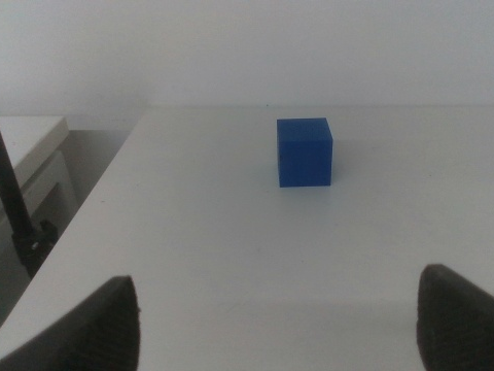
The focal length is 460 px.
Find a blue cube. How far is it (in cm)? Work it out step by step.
Position in the image: (304, 133)
Endpoints: (303, 118), (306, 186)
Apparent size = √((306 - 303)² + (186 - 118)²) = 68 px
Physical size ≈ 6.7 cm
Depth = focal length · physical size / apparent size = 460 · 6.7 / 68 = 45.3 cm
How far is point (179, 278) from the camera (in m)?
0.352
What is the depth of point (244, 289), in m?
0.341
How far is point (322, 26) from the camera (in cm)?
57.6
